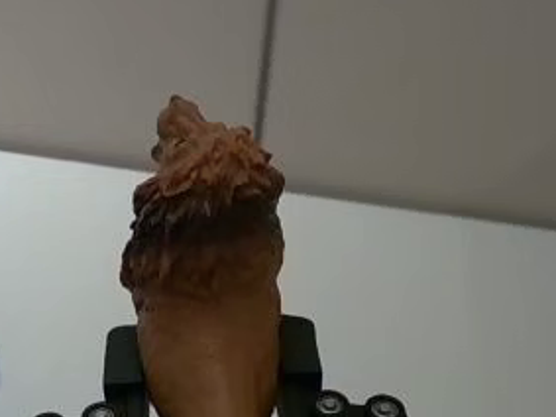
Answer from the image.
**Question:** Depth comparison between the brown maned doll at 201,242 and pixel 42,56: which is farther?
**Answer:** Pixel 42,56 sits farther back.

**Question:** Give me the depth of pixel 95,227. (in centimetres)
**Answer:** 45.6 centimetres, roughly.

**Question:** How far back from the lens is pixel 154,83 in centimetres?
**Answer:** It's roughly 49.3 centimetres from the lens.

**Question:** Please report the distance between the lens and pixel 342,52. (in centimetres)
**Answer:** Somewhere near 47.1 centimetres.

**Question:** Depth estimate for pixel 529,237, please. (in centimetres)
**Answer:** Around 50.0 centimetres.

**Question:** Can you estimate how far pixel 42,56 is from the brown maned doll at 201,242 in centimetres?
**Answer:** It comes to 37.6 centimetres.

